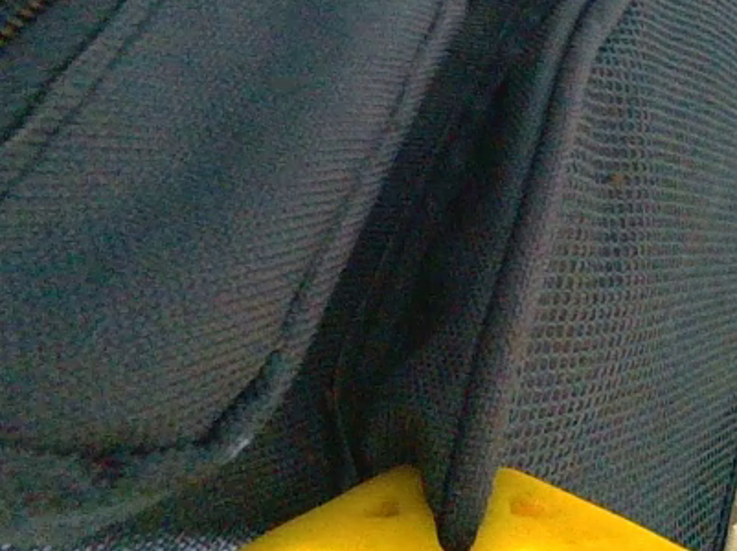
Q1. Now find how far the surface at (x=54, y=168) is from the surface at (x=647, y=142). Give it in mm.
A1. 81 mm.

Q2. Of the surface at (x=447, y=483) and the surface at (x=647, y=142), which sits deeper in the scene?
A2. The surface at (x=647, y=142).

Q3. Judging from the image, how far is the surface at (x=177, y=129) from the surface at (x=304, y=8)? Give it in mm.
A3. 25 mm.

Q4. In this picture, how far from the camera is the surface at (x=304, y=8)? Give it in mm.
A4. 94 mm.

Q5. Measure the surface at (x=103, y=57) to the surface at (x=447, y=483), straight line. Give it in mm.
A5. 59 mm.

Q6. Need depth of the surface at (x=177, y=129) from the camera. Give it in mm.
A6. 83 mm.

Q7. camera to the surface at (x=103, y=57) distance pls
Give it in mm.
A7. 79 mm.

